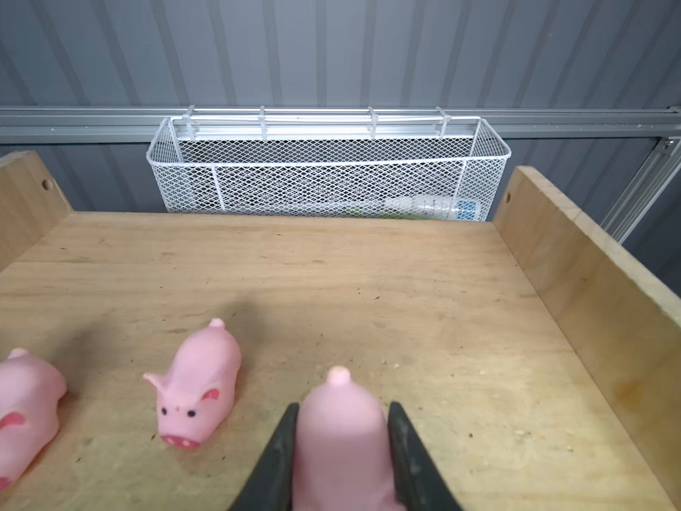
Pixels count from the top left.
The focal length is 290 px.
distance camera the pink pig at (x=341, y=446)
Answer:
Close to 7.5 cm.
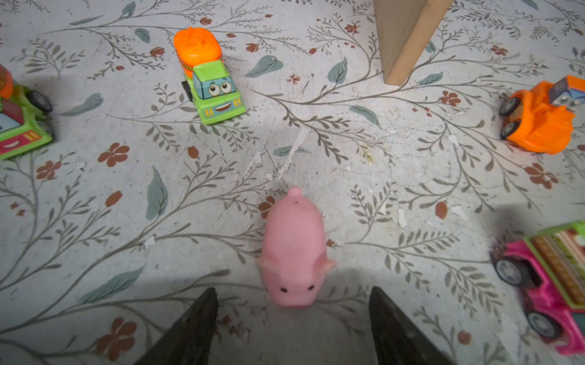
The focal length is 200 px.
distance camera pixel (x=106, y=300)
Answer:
Close to 9.7 cm.
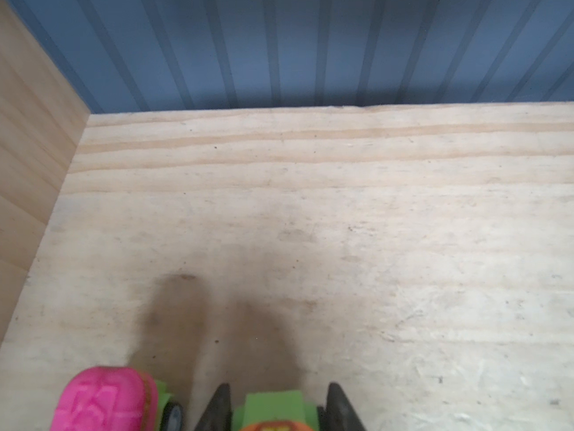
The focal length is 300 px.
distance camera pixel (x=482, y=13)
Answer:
Close to 33.9 cm.
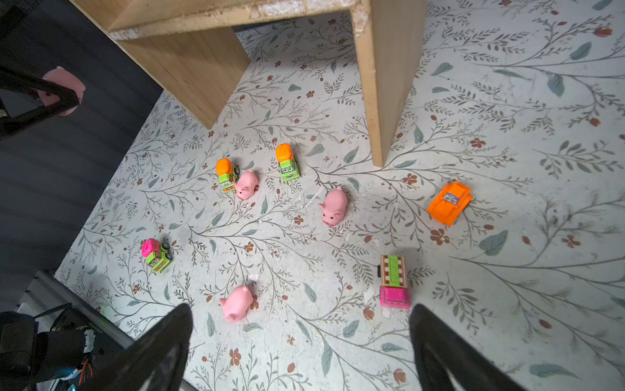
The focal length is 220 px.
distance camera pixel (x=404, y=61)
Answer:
Close to 26.1 cm.
